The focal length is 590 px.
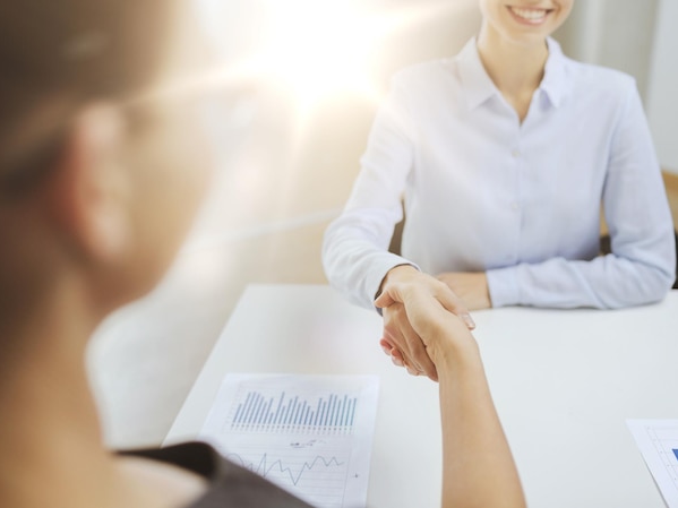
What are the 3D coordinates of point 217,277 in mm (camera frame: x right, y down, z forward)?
(-232, 46, 1140)

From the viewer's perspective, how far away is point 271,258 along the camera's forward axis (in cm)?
97

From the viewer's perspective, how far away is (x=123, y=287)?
0.21 meters

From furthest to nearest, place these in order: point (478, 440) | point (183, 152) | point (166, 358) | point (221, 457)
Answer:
1. point (166, 358)
2. point (478, 440)
3. point (221, 457)
4. point (183, 152)

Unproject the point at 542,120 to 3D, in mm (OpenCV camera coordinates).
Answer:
(286, -187, 833)

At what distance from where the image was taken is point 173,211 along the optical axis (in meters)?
0.21

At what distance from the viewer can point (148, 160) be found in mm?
203

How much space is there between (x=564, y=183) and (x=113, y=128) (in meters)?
0.76

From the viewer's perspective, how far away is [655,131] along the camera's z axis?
2.86 ft

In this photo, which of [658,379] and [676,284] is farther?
[676,284]

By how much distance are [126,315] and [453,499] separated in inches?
9.5

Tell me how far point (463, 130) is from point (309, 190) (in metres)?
0.24

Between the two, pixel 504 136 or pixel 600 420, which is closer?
pixel 600 420

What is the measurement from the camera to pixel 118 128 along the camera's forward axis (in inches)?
7.9

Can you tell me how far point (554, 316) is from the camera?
77 centimetres

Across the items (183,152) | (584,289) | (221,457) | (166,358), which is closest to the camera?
(183,152)

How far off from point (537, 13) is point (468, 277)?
1.16ft

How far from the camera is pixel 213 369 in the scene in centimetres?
73

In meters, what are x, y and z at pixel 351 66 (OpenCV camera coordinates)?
(0.02, -0.24, 0.76)

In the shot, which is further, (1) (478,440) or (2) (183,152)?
(1) (478,440)

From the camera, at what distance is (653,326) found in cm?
74

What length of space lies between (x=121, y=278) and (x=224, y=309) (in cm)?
88

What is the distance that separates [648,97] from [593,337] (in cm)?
39
